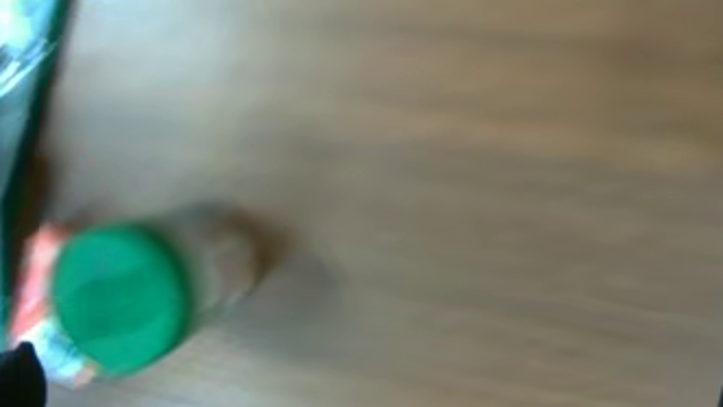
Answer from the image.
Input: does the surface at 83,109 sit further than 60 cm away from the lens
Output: Nope
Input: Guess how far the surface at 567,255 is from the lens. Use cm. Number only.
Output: 34.3
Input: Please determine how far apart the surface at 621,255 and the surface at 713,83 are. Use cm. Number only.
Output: 9.0
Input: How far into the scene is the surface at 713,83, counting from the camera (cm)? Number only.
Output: 31.3
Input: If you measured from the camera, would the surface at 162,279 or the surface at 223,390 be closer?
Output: surface at 162,279
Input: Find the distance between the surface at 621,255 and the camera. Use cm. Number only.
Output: 33.6
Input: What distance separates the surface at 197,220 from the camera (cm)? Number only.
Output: 35.5
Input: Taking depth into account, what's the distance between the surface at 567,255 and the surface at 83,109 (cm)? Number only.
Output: 27.3
